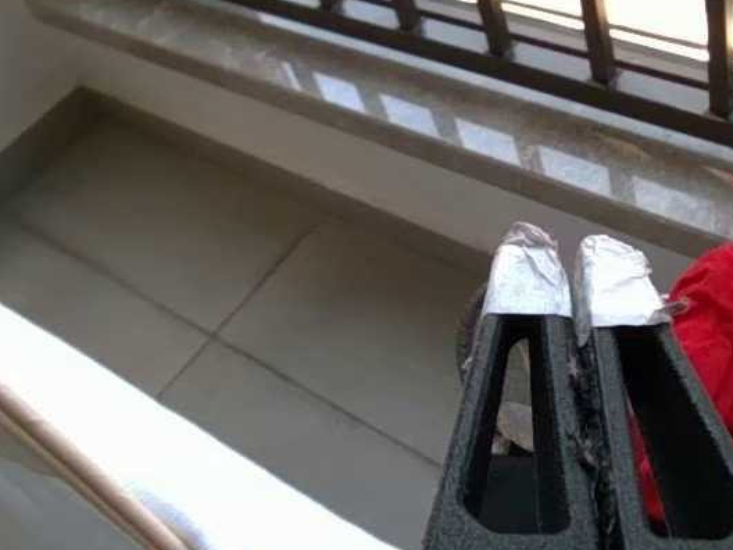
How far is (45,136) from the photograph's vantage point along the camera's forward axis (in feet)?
5.727

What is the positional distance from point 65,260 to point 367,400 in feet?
2.137

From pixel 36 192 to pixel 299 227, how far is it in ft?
1.887

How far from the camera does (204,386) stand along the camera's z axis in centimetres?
125.1

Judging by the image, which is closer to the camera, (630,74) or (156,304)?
(630,74)

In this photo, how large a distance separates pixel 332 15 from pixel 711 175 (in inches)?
21.06

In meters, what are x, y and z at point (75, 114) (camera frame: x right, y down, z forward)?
(-0.535, -0.300, 1.772)

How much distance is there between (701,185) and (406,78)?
0.421 metres

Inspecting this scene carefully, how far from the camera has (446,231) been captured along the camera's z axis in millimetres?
1187

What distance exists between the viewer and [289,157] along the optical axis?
136.8 centimetres

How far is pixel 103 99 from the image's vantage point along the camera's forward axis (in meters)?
1.775

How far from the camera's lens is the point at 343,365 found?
1.207 metres

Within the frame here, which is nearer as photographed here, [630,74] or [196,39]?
[630,74]

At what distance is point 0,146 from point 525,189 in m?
1.099

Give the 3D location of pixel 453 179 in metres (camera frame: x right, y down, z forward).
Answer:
(0.106, -0.115, 1.079)

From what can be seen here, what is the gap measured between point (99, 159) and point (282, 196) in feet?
1.416

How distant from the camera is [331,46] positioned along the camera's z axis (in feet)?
4.023

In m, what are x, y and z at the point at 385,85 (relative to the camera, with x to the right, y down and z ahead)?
(0.026, -0.237, 1.137)

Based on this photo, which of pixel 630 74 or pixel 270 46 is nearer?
pixel 630 74

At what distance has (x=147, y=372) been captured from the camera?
1.304m

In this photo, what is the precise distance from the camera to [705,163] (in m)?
0.869
